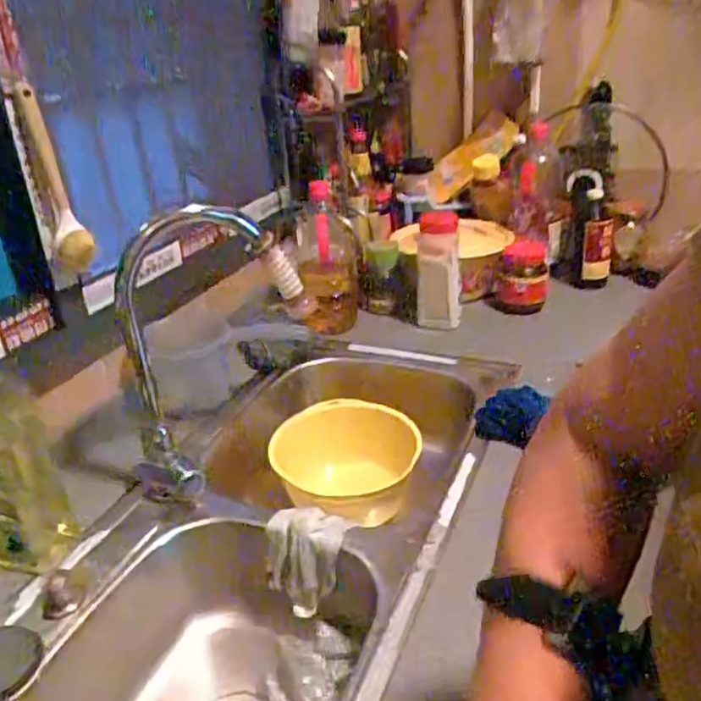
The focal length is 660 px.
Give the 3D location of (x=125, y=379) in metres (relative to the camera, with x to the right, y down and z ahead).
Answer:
(-0.307, 0.040, 0.905)

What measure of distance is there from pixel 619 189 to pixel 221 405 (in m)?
0.805

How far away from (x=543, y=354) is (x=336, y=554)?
0.580 m

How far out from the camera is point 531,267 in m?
1.095

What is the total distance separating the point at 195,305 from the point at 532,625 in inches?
29.69

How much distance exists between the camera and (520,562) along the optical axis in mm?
352

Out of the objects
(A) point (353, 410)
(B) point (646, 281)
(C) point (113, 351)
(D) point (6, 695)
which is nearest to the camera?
(D) point (6, 695)

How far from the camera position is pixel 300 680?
694 mm

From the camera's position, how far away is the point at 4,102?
2.385ft

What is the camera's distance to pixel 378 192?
122.4 cm

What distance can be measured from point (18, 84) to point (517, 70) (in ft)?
2.781

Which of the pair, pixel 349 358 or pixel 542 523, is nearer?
pixel 542 523

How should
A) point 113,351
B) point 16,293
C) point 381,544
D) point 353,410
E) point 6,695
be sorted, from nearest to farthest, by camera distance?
point 6,695 < point 381,544 < point 16,293 < point 113,351 < point 353,410

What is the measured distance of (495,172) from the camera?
47.75 inches

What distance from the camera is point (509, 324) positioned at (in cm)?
112.8

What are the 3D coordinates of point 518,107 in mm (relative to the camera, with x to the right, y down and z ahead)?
(314, -455, 1239)

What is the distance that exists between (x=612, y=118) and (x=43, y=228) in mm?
998

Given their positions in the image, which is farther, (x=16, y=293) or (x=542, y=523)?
(x=16, y=293)

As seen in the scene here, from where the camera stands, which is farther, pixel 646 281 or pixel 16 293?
pixel 646 281

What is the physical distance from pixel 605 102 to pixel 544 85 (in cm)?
13.0

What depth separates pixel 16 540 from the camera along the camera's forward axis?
70.3cm

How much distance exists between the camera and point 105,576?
0.704m

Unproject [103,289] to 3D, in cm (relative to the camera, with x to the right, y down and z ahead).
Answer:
(-32.4, -8.1, 87.1)
